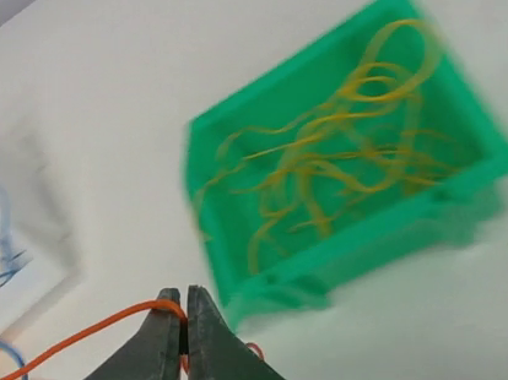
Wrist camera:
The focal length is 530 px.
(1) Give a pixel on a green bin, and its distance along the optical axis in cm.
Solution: [369, 237], 24.6 centimeters
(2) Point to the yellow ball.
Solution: Not in the image
